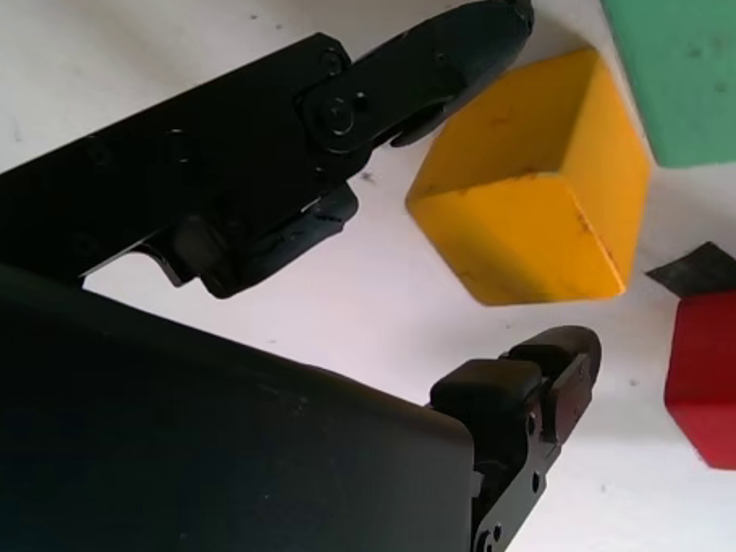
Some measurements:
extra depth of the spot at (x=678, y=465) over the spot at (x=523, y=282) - 6.0 inches.
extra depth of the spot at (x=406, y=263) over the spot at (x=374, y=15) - 3.8 inches.
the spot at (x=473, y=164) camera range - 6.1 inches.
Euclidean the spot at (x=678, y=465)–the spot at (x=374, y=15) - 10.9 inches.
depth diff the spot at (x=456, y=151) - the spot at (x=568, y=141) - 0.9 inches.
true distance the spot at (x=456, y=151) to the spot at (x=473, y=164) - 0.4 inches.
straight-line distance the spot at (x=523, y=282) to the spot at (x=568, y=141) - 1.7 inches.
